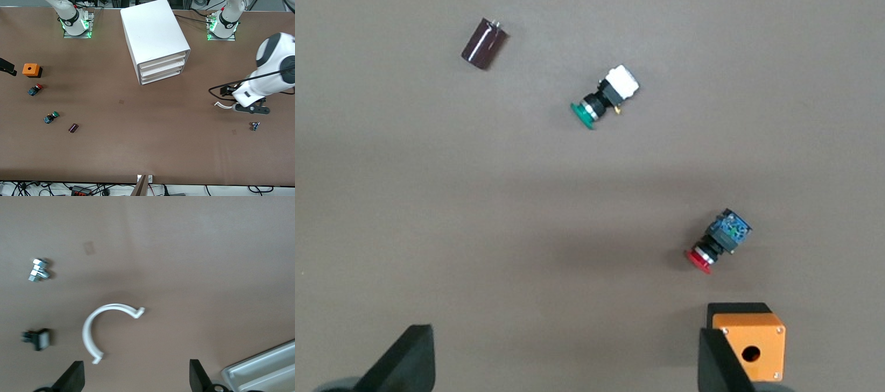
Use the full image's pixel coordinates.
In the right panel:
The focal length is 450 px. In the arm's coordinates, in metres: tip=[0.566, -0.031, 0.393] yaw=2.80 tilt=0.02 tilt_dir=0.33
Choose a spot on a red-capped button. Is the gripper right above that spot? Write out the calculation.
Red-capped button: pixel (716, 241)
Where the gripper would land: (593, 181)
Error right in the picture ≈ 0.147 m
Error up in the picture ≈ -0.073 m
Picture right, in the arm's axes = (cos(yaw), sin(yaw)) = (cos(2.80), sin(2.80)) = (-0.942, 0.335)
Picture up, in the arm's axes = (-sin(yaw), cos(yaw)) = (-0.335, -0.942)
Move = error right × picture right + error up × picture up = 0.147 × (-0.942, 0.335) + (-0.073) × (-0.335, -0.942) = (-0.114, 0.118) m
Target = tip + move = (0.566, -0.031) + (-0.114, 0.118) = (0.452, 0.087) m
Length of the move = √((-0.114)² + 0.118²) = 0.164 m
Lined up (within 0.02 m)? 0.164 ≥ 0.02, so no
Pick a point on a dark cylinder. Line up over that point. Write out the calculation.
Dark cylinder: pixel (484, 43)
Where the gripper would land: (593, 181)
Error right in the picture ≈ -0.119 m
Error up in the picture ≈ 0.162 m
Picture right, in the arm's axes = (cos(yaw), sin(yaw)) = (cos(2.80), sin(2.80)) = (-0.942, 0.335)
Picture up, in the arm's axes = (-sin(yaw), cos(yaw)) = (-0.335, -0.942)
Move = error right × picture right + error up × picture up = -0.119 × (-0.942, 0.335) + 0.162 × (-0.335, -0.942) = (0.058, -0.192) m
Target = tip + move = (0.566, -0.031) + (0.058, -0.192) = (0.624, -0.223) m
Length of the move = √(0.058² + (-0.192)²) = 0.201 m
Lined up already (within 0.02 m)? 0.201 ≥ 0.02, so no
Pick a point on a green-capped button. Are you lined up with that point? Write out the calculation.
Green-capped button: pixel (604, 100)
Where the gripper would land: (593, 181)
Error right in the picture ≈ 0.015 m
Error up in the picture ≈ 0.097 m
Picture right, in the arm's axes = (cos(yaw), sin(yaw)) = (cos(2.80), sin(2.80)) = (-0.942, 0.335)
Picture up, in the arm's axes = (-sin(yaw), cos(yaw)) = (-0.335, -0.942)
Move = error right × picture right + error up × picture up = 0.015 × (-0.942, 0.335) + 0.097 × (-0.335, -0.942) = (-0.047, -0.086) m
Target = tip + move = (0.566, -0.031) + (-0.047, -0.086) = (0.519, -0.117) m
Length of the move = √((-0.047)² + (-0.086)²) = 0.098 m
Lined up (within 0.02 m)? 0.098 ≥ 0.02, so no
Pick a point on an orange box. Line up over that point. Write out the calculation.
Orange box: pixel (748, 341)
Where the gripper would land: (593, 181)
Error right in the picture ≈ 0.179 m
Error up in the picture ≈ -0.184 m
Picture right, in the arm's axes = (cos(yaw), sin(yaw)) = (cos(2.80), sin(2.80)) = (-0.942, 0.335)
Picture up, in the arm's axes = (-sin(yaw), cos(yaw)) = (-0.335, -0.942)
Move = error right × picture right + error up × picture up = 0.179 × (-0.942, 0.335) + (-0.184) × (-0.335, -0.942) = (-0.107, 0.233) m
Target = tip + move = (0.566, -0.031) + (-0.107, 0.233) = (0.459, 0.202) m
Length of the move = √((-0.107)² + 0.233²) = 0.256 m
Lined up already (within 0.02 m)? 0.256 ≥ 0.02, so no
